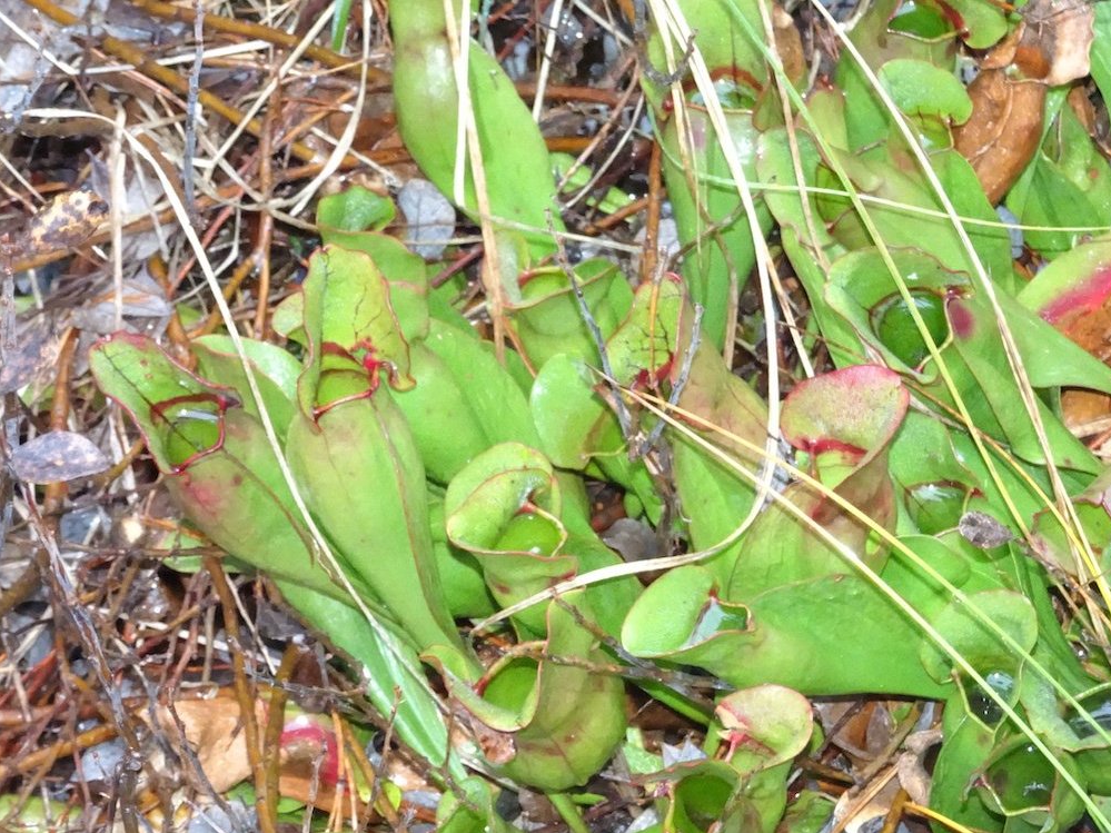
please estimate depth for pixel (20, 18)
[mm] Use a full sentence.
In camera coordinates, pixel (20, 18) has a depth of 666 mm.

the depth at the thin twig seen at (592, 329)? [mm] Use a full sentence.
The estimated depth of the thin twig seen at (592, 329) from the camera is 528 mm.

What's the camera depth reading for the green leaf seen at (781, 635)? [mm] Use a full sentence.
The green leaf seen at (781, 635) has a depth from the camera of 521 mm.

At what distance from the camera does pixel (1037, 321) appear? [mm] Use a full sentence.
Pixel (1037, 321) lies at roughly 561 mm from the camera.

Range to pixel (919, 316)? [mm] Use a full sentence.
The scene depth at pixel (919, 316) is 541 mm.

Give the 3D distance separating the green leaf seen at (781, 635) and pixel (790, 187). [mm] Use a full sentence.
Measured in 3D, the distance from the green leaf seen at (781, 635) to pixel (790, 187) is 139 mm.

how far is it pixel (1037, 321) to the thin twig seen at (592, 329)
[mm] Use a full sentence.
Measured in 3D, the distance from pixel (1037, 321) to the thin twig seen at (592, 329) is 138 mm.

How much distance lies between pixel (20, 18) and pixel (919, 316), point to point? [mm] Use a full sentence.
The estimated distance from pixel (919, 316) to pixel (20, 18) is 346 mm.

